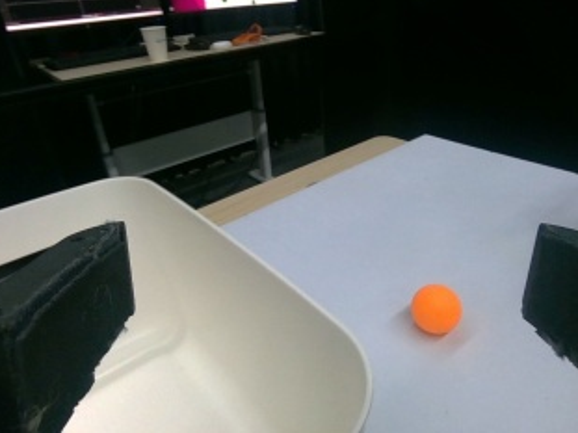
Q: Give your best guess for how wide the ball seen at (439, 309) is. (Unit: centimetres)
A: approximately 4.1 cm
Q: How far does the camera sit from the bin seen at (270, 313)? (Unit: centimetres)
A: approximately 20.8 cm
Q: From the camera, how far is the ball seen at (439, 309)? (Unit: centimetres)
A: approximately 32.2 cm
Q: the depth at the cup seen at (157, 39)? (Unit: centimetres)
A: approximately 130.7 cm
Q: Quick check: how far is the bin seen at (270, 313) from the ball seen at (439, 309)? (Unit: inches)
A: approximately 6.9 in
